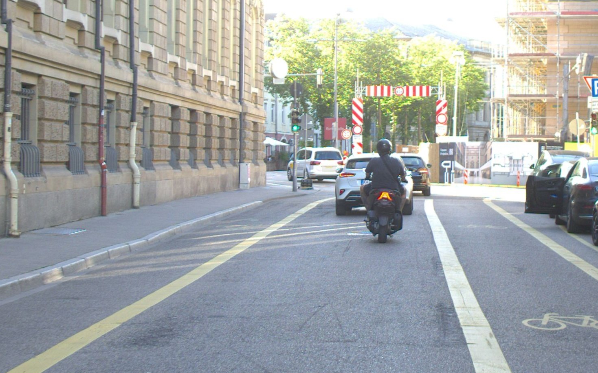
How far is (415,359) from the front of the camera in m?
10.2

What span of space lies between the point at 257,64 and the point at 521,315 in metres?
42.2

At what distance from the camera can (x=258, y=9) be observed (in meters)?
54.7

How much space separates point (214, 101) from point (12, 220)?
22693mm

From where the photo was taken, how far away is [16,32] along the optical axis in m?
22.2

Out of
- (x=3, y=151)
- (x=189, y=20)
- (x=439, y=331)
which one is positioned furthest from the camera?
(x=189, y=20)

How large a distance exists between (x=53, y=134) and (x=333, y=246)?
6.12 m

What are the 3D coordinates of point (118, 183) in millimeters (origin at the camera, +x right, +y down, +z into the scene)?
(-3919, -61, 30293)

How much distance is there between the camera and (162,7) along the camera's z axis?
36.5 metres

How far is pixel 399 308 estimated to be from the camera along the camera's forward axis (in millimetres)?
13281

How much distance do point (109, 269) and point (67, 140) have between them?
8.30 metres

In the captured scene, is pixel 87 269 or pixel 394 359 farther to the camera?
pixel 87 269

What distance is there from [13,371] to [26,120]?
45.9 ft

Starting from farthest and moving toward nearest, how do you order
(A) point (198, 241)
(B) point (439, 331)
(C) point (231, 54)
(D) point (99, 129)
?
(C) point (231, 54) > (D) point (99, 129) > (A) point (198, 241) > (B) point (439, 331)

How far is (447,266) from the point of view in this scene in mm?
18458

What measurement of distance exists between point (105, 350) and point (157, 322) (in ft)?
5.70

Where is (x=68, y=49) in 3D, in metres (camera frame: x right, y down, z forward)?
(-4.25, -2.51, 25.66)

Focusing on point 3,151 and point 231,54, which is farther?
point 231,54

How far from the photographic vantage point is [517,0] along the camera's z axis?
69.9 meters

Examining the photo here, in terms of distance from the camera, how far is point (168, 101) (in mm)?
37056

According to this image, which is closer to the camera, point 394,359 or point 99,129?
point 394,359

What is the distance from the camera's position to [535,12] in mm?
68778

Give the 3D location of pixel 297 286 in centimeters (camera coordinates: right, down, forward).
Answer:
(-1, 111, 1558)
